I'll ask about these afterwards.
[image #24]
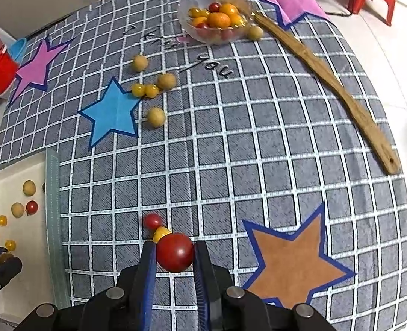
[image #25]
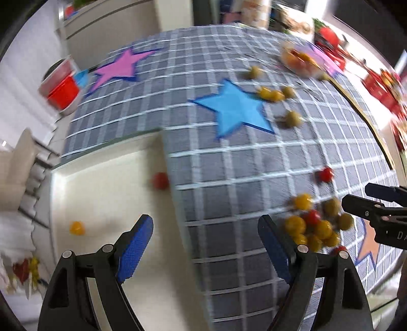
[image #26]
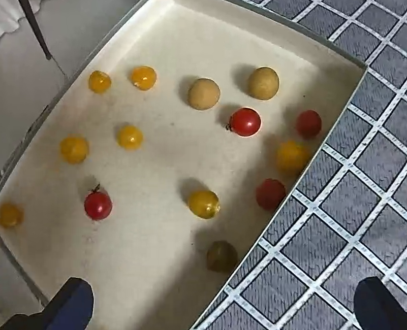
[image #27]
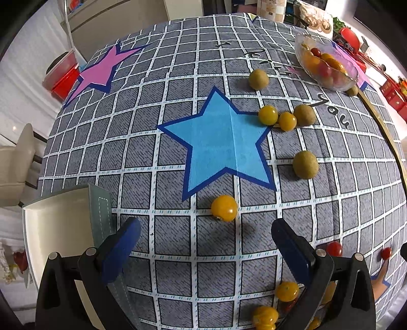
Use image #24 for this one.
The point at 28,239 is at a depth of 29.2 centimeters.
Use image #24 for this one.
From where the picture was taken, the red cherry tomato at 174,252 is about 10.5 centimeters away.
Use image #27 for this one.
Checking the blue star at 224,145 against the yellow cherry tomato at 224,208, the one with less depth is the yellow cherry tomato.
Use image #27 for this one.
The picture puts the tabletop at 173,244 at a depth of 12.9 centimeters.
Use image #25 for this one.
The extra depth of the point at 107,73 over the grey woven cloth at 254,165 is 9.9 centimeters.
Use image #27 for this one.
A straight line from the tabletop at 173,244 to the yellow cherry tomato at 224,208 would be 5.8 centimeters long.
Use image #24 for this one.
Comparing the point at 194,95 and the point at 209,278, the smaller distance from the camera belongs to the point at 209,278.
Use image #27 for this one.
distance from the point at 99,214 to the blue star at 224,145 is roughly 13.9 centimeters
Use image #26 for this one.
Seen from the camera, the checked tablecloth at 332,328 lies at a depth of 18.9 centimeters.
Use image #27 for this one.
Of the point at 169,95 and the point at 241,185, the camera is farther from the point at 169,95.
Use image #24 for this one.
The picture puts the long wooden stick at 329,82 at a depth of 29.6 centimeters.
